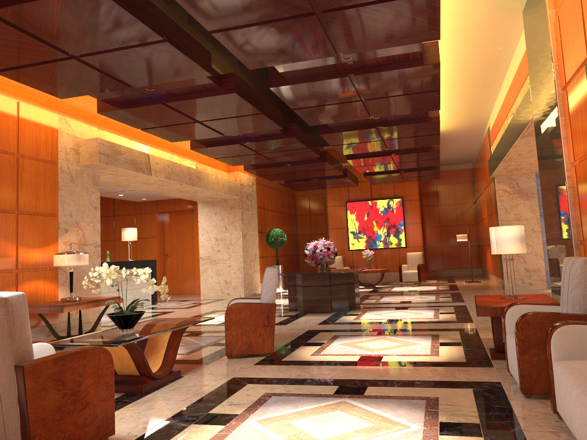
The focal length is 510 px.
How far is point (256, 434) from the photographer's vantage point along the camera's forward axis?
314cm

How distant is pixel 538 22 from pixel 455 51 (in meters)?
2.19

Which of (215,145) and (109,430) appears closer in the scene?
(109,430)

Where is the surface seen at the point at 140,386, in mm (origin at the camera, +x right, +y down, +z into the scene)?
(-1283, 1563, 4250)

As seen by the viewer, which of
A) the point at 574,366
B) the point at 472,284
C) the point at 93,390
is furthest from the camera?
the point at 472,284

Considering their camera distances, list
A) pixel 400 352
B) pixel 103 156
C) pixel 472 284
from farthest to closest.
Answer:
1. pixel 472 284
2. pixel 103 156
3. pixel 400 352

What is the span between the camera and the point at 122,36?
494 cm

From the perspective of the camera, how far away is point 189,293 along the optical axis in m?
16.1

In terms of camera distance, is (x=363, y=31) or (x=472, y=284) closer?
(x=363, y=31)

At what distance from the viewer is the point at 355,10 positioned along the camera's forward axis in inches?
183

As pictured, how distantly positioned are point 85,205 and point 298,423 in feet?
20.8

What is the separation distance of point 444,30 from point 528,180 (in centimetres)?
627

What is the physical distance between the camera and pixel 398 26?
16.5ft

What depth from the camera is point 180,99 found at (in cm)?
702

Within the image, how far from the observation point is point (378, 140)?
33.3 feet

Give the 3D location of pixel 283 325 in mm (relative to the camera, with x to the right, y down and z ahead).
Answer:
(-158, 1975, 7992)

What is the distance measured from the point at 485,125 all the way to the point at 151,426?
12.0 m

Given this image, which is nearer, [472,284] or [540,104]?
[540,104]

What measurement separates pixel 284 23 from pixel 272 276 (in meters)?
2.68

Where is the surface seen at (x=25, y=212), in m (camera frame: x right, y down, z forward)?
(-3.77, 0.18, 7.14)

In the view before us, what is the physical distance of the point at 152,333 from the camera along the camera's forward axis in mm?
4282

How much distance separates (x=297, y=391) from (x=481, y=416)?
144cm

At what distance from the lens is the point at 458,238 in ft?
49.6
